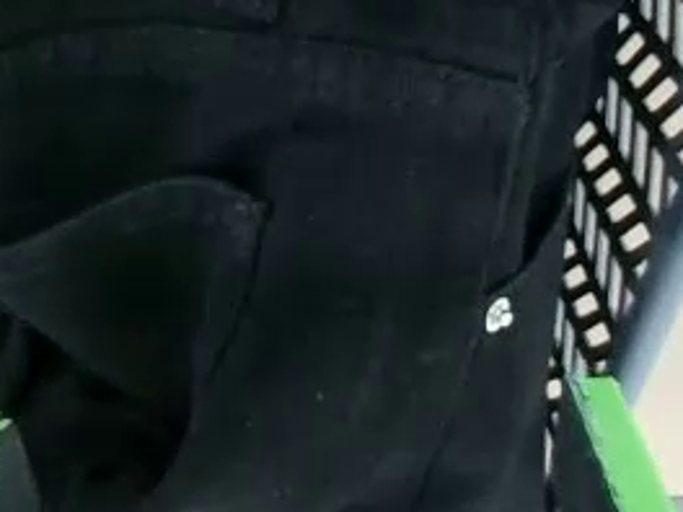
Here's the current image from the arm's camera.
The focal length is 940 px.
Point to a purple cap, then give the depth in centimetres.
purple cap not found

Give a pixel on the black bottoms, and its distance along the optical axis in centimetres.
(x=260, y=187), 19cm

